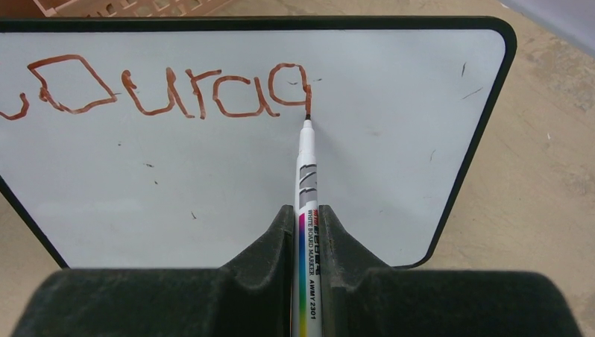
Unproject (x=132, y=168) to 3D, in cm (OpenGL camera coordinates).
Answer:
(-10.0, 0.0, -20.0)

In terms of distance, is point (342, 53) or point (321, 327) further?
point (342, 53)

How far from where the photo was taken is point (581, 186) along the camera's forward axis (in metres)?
0.355

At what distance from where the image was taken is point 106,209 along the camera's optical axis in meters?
0.218

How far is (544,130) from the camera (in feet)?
1.220

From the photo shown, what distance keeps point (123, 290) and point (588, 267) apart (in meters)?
0.455

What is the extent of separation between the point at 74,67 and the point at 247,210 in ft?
0.412

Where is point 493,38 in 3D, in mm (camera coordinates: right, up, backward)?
(101, 67, -163)

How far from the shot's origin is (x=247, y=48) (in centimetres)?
16.2

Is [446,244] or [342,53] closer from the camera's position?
[342,53]

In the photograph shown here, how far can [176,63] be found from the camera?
0.539 feet

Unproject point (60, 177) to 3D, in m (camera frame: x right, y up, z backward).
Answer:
(-0.143, -0.005, -0.200)

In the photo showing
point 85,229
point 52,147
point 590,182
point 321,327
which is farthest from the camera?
point 590,182

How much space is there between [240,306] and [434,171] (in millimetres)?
197

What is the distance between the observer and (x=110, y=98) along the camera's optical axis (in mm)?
173

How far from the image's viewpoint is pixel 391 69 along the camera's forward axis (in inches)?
6.73

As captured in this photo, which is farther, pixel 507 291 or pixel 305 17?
pixel 305 17

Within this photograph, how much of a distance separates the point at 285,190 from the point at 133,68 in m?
0.111

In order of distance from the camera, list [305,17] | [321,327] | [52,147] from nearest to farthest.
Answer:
[321,327], [305,17], [52,147]

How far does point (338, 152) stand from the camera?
201 millimetres

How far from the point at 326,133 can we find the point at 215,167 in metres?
0.071

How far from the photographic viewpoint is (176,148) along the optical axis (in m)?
0.193

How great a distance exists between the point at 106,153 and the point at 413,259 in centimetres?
23.9
